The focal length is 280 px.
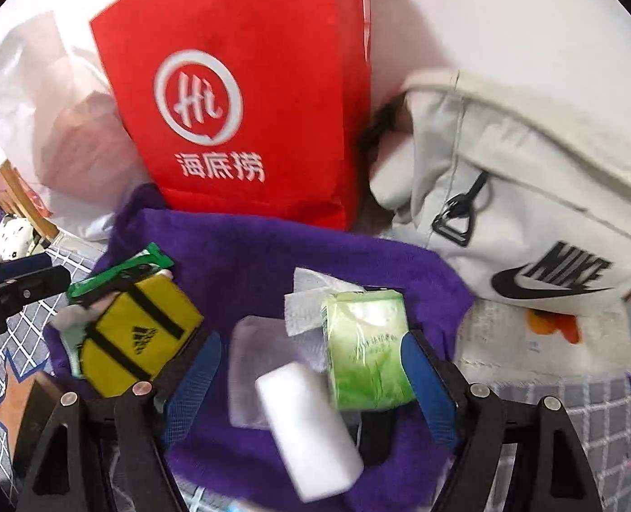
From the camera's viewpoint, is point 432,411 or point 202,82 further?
point 202,82

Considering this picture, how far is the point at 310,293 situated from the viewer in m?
0.209

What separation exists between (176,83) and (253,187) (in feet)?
0.374

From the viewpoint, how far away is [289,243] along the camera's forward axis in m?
0.245

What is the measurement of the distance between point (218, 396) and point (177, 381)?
0.137 metres

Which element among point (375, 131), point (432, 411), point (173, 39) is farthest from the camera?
point (375, 131)

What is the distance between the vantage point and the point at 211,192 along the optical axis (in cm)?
25.5

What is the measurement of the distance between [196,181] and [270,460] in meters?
0.252

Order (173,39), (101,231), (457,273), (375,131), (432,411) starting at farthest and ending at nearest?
(101,231)
(375,131)
(457,273)
(173,39)
(432,411)

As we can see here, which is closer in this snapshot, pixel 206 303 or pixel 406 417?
pixel 406 417

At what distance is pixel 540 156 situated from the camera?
0.441 feet

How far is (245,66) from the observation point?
0.148 meters

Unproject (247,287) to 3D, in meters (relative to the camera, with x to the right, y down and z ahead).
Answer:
(-0.061, 0.028, 0.244)

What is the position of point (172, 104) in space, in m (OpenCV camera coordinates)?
(-0.117, -0.125, 0.182)

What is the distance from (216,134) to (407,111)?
0.152m

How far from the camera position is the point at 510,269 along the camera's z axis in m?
0.183

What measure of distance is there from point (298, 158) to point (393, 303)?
12.6 cm

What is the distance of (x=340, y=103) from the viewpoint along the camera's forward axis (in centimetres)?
16.0

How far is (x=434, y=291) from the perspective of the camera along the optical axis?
19.8 centimetres

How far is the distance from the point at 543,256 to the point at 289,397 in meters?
0.207

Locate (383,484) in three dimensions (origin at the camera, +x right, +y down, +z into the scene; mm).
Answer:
(42, 139, 123)

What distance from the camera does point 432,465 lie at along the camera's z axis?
0.123 m

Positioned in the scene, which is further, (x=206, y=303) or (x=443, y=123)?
(x=206, y=303)
